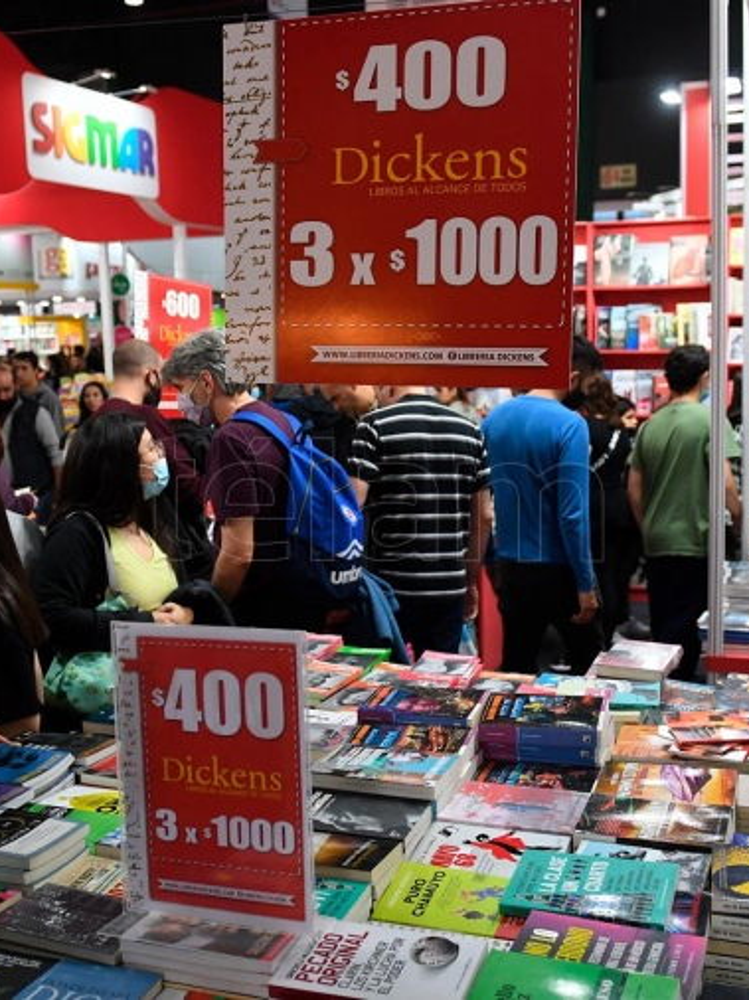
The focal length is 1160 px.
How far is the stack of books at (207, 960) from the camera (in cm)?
163.5
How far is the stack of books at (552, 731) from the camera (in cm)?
246.9
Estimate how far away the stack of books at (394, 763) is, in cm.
227.1
